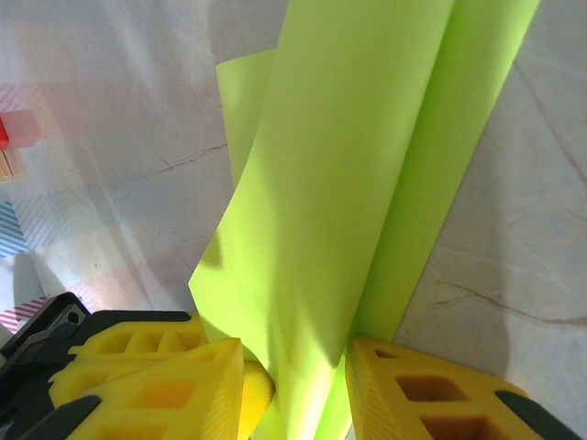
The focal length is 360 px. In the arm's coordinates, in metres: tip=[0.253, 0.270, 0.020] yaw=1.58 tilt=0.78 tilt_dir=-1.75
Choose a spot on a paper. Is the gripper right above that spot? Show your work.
Paper: pixel (278, 281)
Going straight down, the gripper lands at: (295, 357)
Gap right in the image ≈ -0.007 m
Gap up in the image ≈ 0.019 m
Image right, in the arm's axes = (cos(yaw), sin(yaw)) = (cos(1.58), sin(1.58)) = (-0.009, 1.000)
Image up, in the arm's axes = (-sin(yaw), cos(yaw)) = (-1.000, -0.009)
Move = gap right × image right + gap up × image up = -0.007 × (-0.009, 1.000) + 0.019 × (-1.000, -0.009) = (-0.019, -0.007) m
Goal = tip + move = (0.253, 0.270) + (-0.019, -0.007) = (0.234, 0.263) m
Length of the move = √((-0.019)² + (-0.007)²) = 0.02025 m
Lined up (within 0.02 m)? 0.02025 ≥ 0.02, so no
